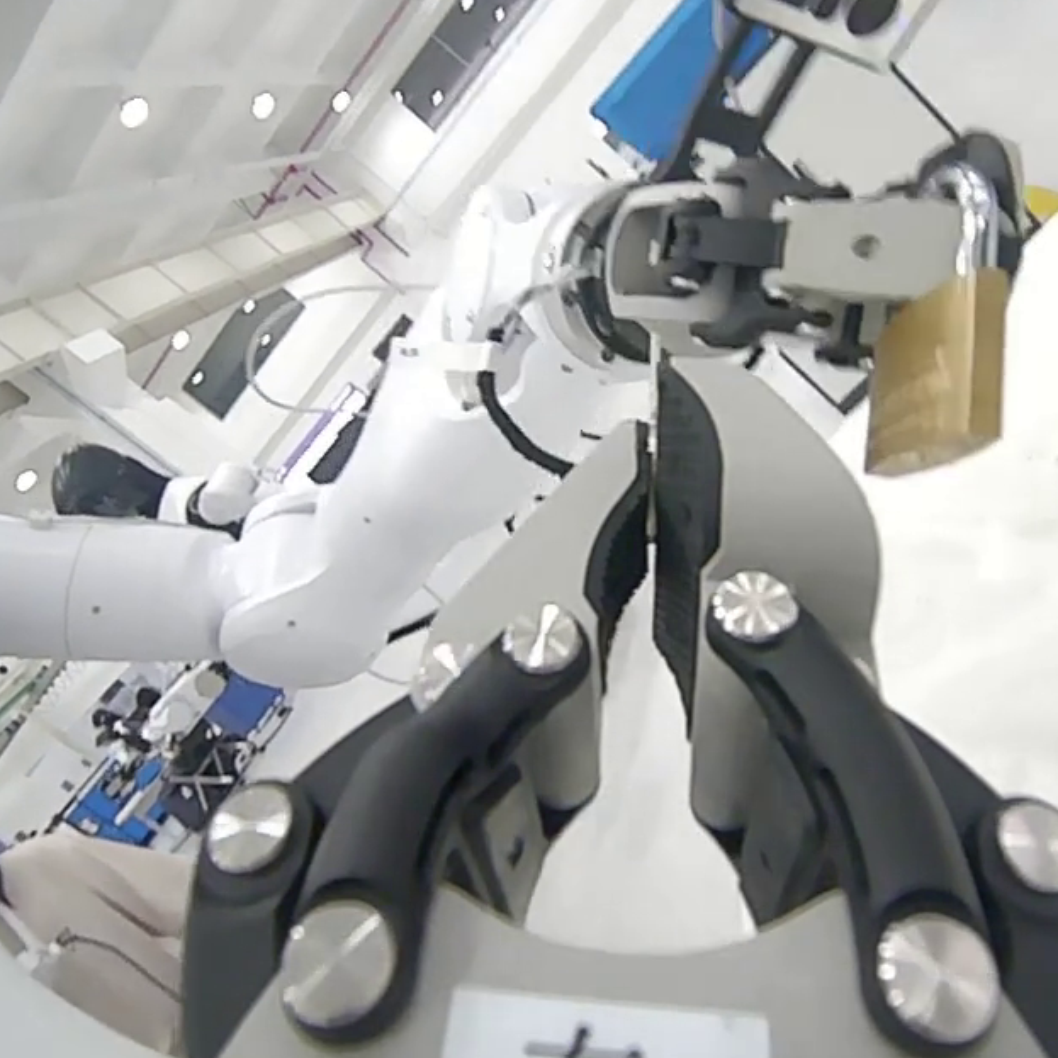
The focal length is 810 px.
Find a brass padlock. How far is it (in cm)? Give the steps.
Position in the image: (939, 354)
Opposite edges: (932, 468), (942, 284)
Apparent size = √((942 - 932)² + (468 - 284)²) = 184 px
True size ≈ 3.8 cm
Depth = focal length × true size / apparent size = 810 × 3.8 / 184 = 16.7 cm
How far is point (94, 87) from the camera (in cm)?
404.5
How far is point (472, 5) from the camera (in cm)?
601.3
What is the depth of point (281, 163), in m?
5.956
